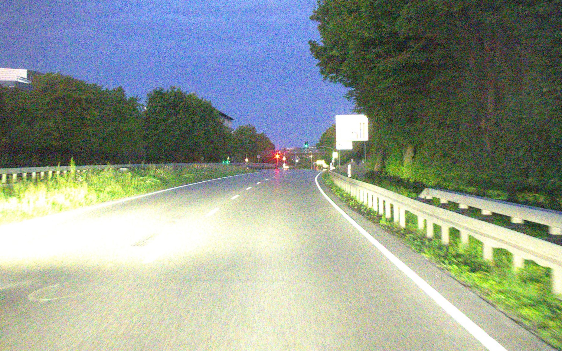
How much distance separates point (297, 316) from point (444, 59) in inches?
801

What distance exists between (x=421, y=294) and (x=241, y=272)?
2.98 m

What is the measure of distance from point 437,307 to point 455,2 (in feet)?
38.2

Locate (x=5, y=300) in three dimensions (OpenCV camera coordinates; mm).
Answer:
(-2844, 1279, 10700)

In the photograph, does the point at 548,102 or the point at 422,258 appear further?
the point at 548,102

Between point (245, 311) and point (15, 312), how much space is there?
2.22 metres

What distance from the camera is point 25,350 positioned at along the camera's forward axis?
802 centimetres

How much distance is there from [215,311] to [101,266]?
427cm

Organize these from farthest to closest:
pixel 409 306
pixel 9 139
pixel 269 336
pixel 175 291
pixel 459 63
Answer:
pixel 9 139 > pixel 459 63 > pixel 175 291 > pixel 409 306 > pixel 269 336

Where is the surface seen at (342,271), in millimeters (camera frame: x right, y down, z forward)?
(809, 1257, 13594)

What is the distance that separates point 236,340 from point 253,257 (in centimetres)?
699

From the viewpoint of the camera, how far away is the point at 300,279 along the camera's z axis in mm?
12821

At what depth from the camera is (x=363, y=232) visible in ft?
68.0

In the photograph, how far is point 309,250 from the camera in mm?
16675

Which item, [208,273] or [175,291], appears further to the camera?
[208,273]

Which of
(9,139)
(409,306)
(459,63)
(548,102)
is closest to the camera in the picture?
(409,306)

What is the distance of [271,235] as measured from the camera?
19522 mm

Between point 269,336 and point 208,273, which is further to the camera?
point 208,273

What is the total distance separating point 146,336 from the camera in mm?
8701

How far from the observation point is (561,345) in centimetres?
852

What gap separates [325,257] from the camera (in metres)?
15.6

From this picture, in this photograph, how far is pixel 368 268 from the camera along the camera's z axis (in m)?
14.1

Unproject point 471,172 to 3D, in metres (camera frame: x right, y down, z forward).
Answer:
(5.17, -0.08, 28.13)
